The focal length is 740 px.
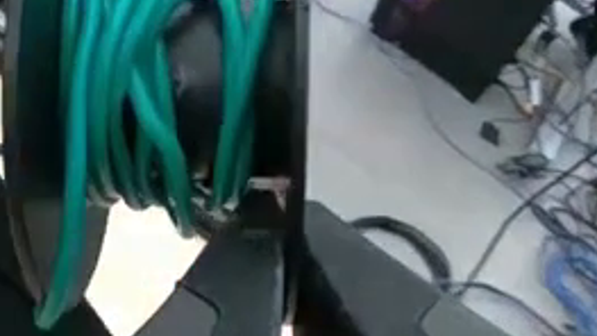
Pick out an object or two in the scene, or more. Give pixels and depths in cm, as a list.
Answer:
- black spool [198,94]: 11.1 cm

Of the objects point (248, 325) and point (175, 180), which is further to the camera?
point (175, 180)

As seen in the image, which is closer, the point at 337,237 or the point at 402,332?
the point at 402,332

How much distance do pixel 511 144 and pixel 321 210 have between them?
236.8 cm

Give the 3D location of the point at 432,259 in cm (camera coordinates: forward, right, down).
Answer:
(180.4, 30.8, 21.2)

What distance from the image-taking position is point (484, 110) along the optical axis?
2469mm

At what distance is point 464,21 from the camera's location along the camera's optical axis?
242.6 cm

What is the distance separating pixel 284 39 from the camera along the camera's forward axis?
10.7 cm

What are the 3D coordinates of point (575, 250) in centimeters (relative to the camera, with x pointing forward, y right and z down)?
(207.9, 73.0, 21.5)

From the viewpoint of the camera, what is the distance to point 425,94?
2.38 meters

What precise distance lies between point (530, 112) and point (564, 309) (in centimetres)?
84.5

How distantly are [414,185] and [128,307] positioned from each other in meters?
1.65

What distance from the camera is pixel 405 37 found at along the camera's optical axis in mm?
2537

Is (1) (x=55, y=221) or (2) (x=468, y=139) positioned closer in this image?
(1) (x=55, y=221)

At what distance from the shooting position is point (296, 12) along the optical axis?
0.328 ft

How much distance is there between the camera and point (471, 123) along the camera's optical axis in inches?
93.33

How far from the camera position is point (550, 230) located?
2.11 meters

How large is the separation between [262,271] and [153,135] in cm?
3.6
